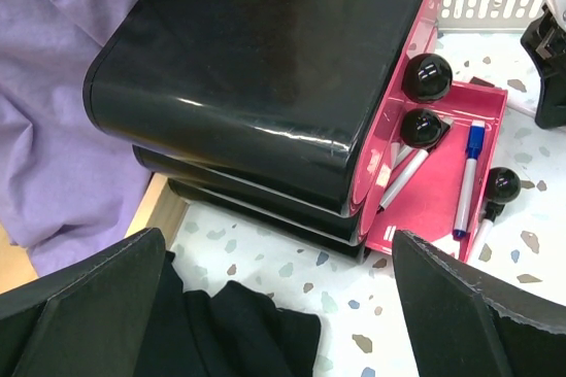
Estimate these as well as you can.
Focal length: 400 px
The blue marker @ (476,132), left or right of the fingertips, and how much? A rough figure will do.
From here, 17 cm to the right.
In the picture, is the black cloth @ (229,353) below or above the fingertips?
The black cloth @ (229,353) appears below the fingertips in the picture.
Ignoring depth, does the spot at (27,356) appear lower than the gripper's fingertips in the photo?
Yes.
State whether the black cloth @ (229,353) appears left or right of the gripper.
My answer: left.
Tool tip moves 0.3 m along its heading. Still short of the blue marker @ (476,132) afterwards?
no
